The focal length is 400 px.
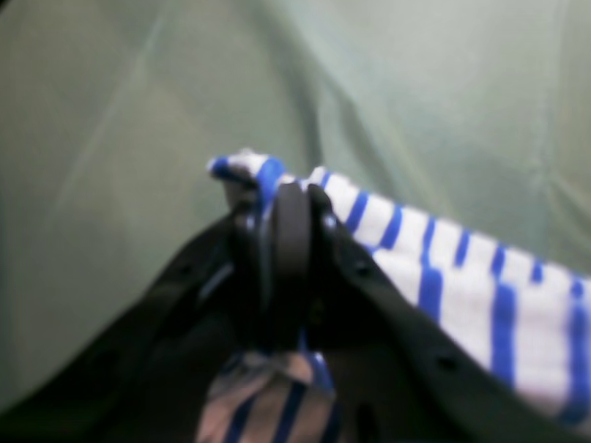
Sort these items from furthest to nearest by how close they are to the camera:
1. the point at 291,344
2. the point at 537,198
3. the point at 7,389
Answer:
the point at 537,198 > the point at 7,389 > the point at 291,344

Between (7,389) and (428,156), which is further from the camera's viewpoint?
(428,156)

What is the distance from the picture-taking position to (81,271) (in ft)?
0.611

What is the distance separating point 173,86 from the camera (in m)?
0.231

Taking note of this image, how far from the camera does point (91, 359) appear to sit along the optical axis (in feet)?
0.193

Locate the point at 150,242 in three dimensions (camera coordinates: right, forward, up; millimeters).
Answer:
(-72, 193, -11)

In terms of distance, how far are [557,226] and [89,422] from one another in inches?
8.75

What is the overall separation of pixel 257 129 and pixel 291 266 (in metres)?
0.137

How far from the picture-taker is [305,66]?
0.783 feet

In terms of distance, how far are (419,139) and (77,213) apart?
18.4 centimetres

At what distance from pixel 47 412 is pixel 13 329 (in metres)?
0.162

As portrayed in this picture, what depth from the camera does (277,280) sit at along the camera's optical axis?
10.0 centimetres

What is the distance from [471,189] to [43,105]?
241 mm

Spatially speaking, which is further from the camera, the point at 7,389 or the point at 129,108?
the point at 129,108

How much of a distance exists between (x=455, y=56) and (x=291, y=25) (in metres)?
0.100

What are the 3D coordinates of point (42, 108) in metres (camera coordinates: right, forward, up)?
(-0.146, 0.222, 0.065)

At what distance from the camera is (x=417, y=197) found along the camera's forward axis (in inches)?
8.14

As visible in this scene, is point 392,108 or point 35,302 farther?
point 392,108

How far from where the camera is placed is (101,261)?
0.189 meters

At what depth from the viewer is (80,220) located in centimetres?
19.6

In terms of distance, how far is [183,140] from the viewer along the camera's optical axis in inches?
8.51

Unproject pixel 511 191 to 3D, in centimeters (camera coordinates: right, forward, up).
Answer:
(11.1, 21.1, 1.5)

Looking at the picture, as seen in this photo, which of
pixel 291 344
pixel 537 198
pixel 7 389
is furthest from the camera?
pixel 537 198
